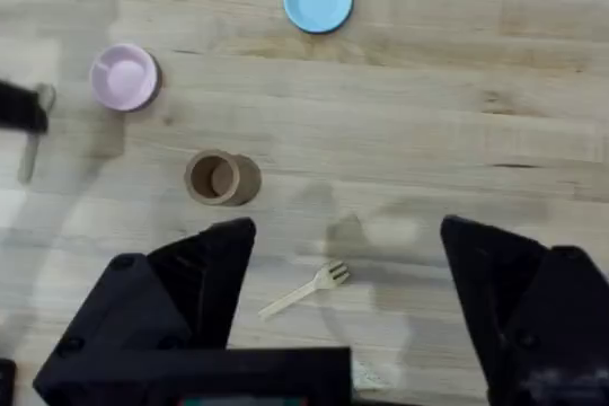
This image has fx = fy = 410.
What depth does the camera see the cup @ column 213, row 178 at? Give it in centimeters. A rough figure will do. 46 cm
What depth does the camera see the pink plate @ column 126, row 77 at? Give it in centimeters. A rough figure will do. 49 cm
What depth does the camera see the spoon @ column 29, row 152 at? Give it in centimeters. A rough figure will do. 49 cm
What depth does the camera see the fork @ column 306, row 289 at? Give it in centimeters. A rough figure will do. 47 cm
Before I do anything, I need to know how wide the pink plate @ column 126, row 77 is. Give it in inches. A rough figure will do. 3 in
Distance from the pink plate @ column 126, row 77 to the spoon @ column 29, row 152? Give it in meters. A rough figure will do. 0.15 m
